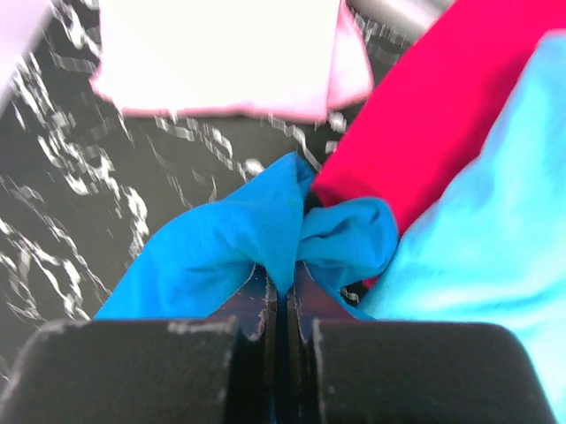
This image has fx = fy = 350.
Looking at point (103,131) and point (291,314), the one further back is point (103,131).
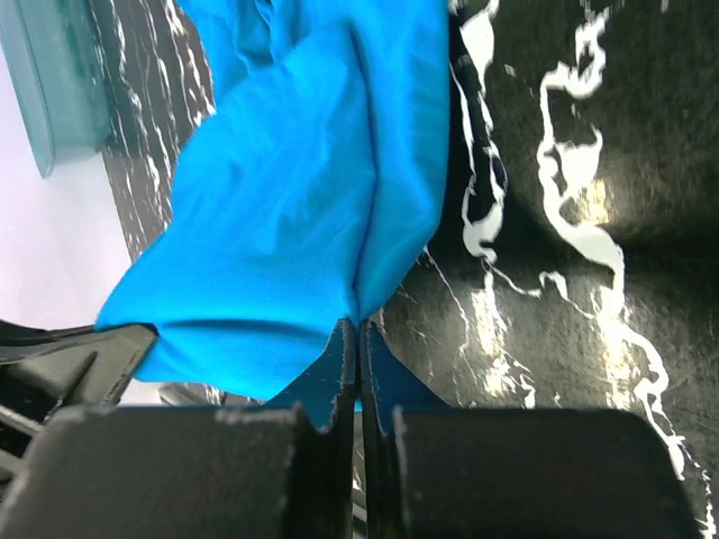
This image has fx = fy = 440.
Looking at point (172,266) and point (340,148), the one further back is point (172,266).
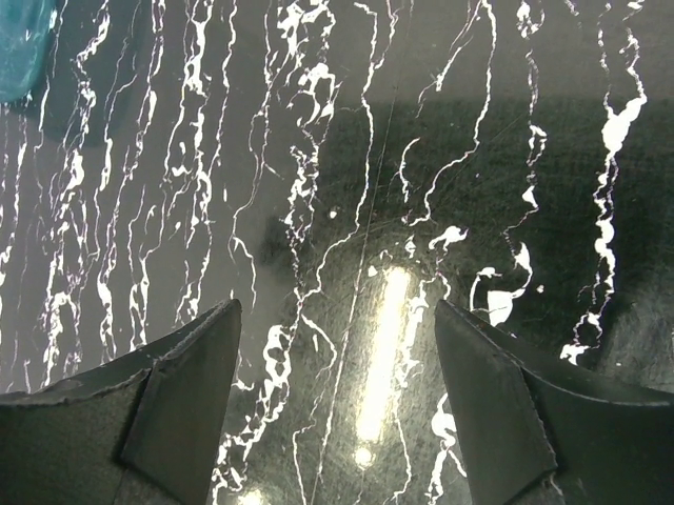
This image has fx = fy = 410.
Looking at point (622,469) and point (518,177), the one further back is point (518,177).
